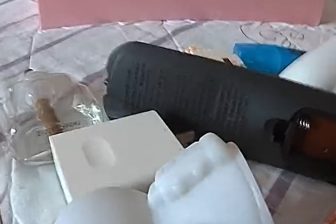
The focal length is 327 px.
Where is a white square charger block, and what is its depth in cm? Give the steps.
Pixel: (118, 158)
Edges: (57, 172), (180, 144)
Size in the image = √((180 - 57)² + (172 - 144)²) = 126 px
Physical size ≈ 4.9 cm
Distance from the camera = focal length × physical size / size in the image = 327 × 4.9 / 126 = 12.7 cm
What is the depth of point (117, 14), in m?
0.260
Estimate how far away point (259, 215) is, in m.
0.082
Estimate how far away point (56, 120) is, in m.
0.153
